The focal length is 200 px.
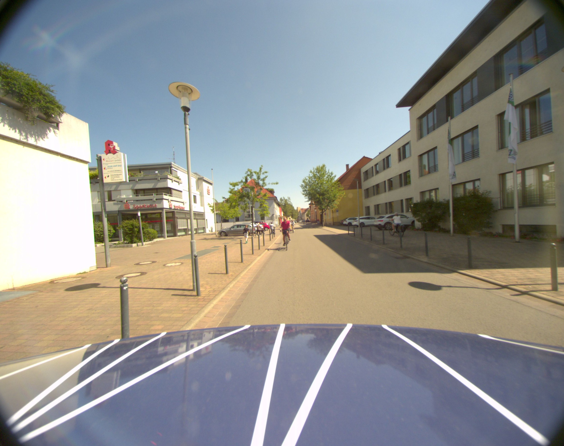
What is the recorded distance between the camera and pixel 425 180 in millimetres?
17046

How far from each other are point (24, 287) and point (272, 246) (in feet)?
34.9

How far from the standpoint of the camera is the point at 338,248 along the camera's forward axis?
447 inches

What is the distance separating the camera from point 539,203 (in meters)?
9.43

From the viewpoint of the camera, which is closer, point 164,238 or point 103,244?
point 103,244

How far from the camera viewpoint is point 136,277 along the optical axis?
21.3 ft

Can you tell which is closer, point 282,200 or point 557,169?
point 557,169

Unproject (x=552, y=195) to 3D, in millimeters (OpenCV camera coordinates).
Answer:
(12454, -1375, 9143)

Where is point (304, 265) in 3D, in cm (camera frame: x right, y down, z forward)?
(83, 156, 769)

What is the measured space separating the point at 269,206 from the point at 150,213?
2067 centimetres

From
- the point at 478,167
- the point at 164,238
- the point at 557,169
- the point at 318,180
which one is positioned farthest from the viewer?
the point at 318,180

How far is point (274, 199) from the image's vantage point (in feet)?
155

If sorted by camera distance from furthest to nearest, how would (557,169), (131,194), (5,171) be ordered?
(131,194)
(557,169)
(5,171)

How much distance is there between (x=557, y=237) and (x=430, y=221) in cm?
616

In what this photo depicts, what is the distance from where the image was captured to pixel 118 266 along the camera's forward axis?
8.58m

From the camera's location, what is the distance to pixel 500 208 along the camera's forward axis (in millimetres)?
11045

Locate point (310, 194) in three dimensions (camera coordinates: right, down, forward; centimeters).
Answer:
(527, -603, 3846)

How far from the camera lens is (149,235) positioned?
19.6 meters

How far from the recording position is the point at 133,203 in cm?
2205

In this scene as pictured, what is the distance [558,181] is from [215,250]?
1706 centimetres

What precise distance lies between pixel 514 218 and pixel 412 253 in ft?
21.3

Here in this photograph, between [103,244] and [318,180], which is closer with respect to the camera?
[103,244]

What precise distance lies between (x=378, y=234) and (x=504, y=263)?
11.1m
